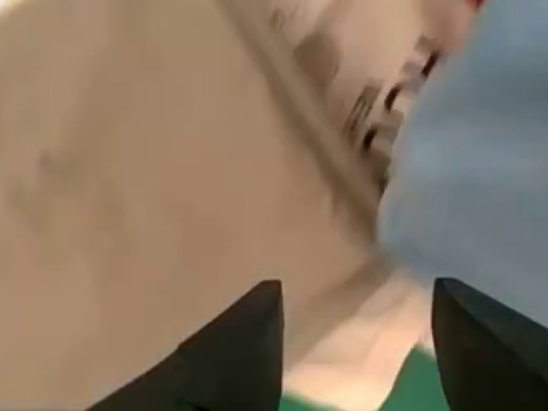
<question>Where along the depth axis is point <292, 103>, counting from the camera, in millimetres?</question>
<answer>Somewhere near 318 mm.</answer>
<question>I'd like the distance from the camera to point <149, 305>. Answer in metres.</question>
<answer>Roughly 0.317 m.</answer>
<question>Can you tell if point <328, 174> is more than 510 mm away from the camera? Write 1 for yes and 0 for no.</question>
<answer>0</answer>
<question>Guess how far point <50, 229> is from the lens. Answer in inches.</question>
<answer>Somewhere near 12.3 in.</answer>
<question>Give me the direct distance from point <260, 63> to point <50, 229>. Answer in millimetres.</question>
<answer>The distance is about 153 mm.</answer>
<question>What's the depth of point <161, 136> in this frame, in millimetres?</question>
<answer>315 mm or so.</answer>
